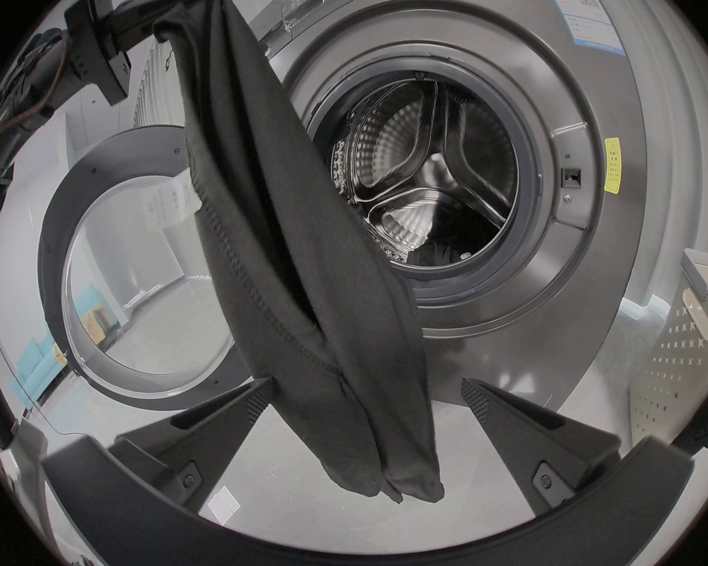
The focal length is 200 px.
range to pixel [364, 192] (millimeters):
571
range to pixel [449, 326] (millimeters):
296
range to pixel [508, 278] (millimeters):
210
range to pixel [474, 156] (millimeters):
367
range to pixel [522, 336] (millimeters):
232
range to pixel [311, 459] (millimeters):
382
